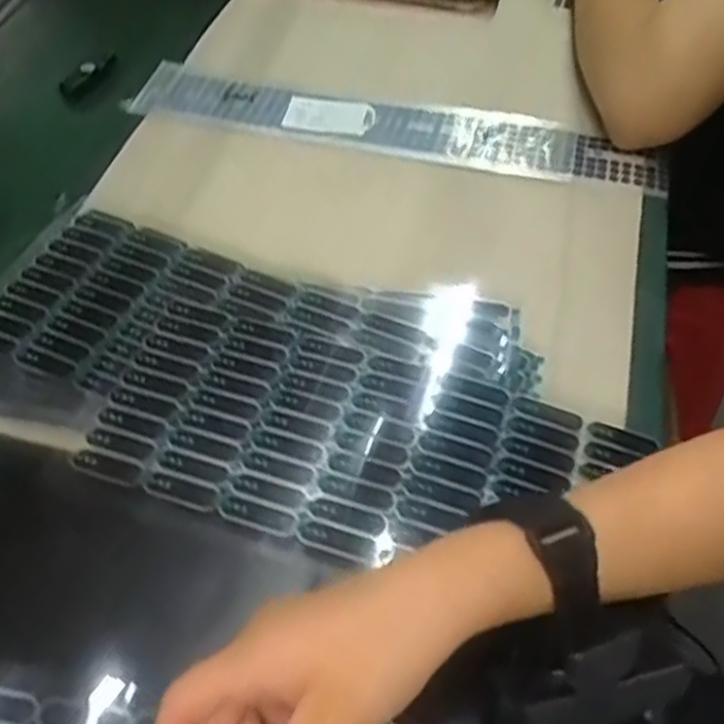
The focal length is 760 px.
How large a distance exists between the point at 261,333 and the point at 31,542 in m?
0.162

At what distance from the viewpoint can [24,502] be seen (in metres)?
0.380

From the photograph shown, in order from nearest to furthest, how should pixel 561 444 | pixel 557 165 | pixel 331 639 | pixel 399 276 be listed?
1. pixel 331 639
2. pixel 561 444
3. pixel 557 165
4. pixel 399 276

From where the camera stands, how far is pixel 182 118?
58.1 centimetres

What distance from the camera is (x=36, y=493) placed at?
383mm

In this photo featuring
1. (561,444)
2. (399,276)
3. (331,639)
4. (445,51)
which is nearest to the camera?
(331,639)

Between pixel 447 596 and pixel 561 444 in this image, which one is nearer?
pixel 447 596

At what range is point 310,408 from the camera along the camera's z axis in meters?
0.409

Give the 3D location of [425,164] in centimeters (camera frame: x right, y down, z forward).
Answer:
(4.6, -14.1, 54.8)

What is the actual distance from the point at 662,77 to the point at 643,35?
36 millimetres

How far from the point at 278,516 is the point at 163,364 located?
115mm

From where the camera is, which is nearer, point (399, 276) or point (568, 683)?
point (568, 683)

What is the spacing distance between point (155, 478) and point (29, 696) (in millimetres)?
109

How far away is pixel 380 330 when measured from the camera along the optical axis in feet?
1.446

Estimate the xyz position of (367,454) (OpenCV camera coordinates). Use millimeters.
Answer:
(3, 48, 395)

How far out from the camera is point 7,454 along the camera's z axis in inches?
15.71

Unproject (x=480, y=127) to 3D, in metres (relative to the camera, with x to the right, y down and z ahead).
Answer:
(0.088, -0.173, 0.566)

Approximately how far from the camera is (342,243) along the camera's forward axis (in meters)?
0.615

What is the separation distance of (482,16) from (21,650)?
606 millimetres

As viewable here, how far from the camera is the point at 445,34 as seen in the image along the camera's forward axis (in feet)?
2.229

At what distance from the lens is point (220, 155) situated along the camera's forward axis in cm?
59.4

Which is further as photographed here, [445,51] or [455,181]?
[445,51]

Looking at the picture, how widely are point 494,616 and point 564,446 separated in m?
0.150
